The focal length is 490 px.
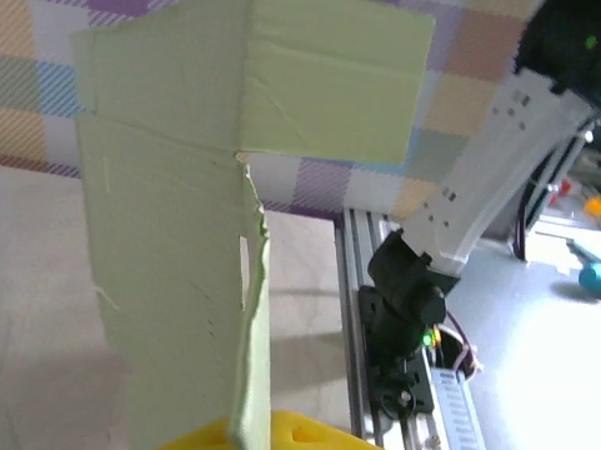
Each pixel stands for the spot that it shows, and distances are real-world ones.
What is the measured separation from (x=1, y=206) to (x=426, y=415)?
0.642 metres

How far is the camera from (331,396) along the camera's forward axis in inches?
20.82

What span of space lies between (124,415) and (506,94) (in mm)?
460

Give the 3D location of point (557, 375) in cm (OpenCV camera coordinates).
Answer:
(32.2, 19.0, 62.9)

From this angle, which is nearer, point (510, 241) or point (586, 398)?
point (586, 398)

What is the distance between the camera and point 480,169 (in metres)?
0.463

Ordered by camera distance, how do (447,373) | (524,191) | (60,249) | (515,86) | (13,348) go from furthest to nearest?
(524,191), (60,249), (447,373), (13,348), (515,86)

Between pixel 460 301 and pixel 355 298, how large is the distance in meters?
0.159

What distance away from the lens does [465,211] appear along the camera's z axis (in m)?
0.478

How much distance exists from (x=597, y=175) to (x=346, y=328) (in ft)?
2.953

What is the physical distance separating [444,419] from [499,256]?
384 mm

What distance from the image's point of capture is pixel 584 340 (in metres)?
0.697

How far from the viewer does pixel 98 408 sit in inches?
17.91

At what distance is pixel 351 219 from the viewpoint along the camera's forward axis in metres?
0.852

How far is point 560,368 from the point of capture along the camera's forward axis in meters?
0.641

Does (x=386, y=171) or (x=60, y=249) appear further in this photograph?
(x=386, y=171)

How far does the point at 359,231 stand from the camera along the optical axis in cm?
82.5

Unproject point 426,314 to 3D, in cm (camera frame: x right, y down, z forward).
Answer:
(13.2, 9.4, 52.2)

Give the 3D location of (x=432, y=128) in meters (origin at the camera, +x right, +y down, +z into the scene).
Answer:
(0.206, -0.150, 0.797)

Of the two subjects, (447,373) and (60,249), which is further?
(60,249)

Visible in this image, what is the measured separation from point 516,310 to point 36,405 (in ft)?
2.080

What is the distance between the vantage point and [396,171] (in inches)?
33.21

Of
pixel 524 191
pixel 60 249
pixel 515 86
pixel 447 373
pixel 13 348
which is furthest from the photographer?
pixel 524 191
